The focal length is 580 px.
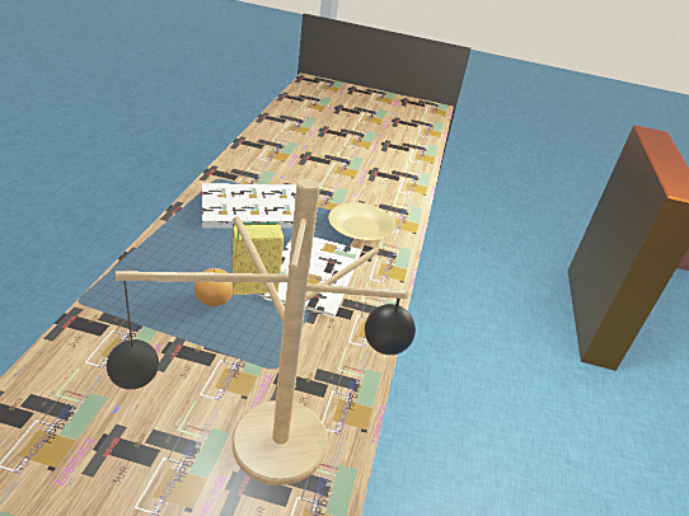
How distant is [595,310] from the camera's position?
2.007m

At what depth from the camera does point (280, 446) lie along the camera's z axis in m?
0.813

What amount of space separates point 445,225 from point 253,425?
1.953 metres

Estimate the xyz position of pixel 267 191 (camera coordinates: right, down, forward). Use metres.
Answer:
(-0.180, -0.156, 1.349)

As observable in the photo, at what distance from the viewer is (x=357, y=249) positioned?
48.22 inches

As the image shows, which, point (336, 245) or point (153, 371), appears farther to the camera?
point (336, 245)

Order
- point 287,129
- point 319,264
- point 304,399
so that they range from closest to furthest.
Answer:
point 304,399 → point 319,264 → point 287,129

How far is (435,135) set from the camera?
1.789 m

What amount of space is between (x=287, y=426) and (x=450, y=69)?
150.4 cm

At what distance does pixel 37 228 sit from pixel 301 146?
1.256 m

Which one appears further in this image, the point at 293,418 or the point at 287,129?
the point at 287,129

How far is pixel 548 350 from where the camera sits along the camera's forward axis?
2067 millimetres

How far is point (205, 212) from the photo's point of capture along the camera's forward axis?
4.078 ft

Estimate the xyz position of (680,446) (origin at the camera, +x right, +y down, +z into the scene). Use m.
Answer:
(1.047, 0.588, 1.790)

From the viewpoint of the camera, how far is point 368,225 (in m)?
1.316

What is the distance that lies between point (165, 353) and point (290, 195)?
0.534m

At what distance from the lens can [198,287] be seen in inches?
39.66
